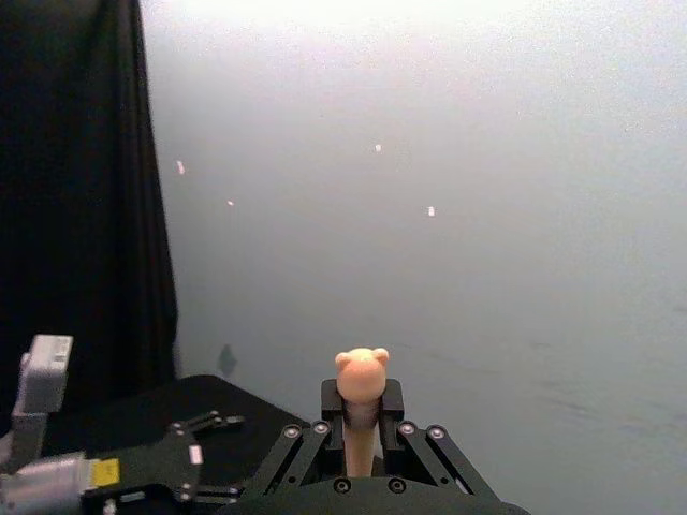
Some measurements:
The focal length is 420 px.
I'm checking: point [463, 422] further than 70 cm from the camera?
No
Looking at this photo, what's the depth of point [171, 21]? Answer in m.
0.876 m
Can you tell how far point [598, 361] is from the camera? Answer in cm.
41.3 cm
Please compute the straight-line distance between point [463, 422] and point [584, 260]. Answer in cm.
24.7 cm
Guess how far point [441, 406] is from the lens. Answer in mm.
541 mm
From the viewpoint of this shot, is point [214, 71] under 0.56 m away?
No
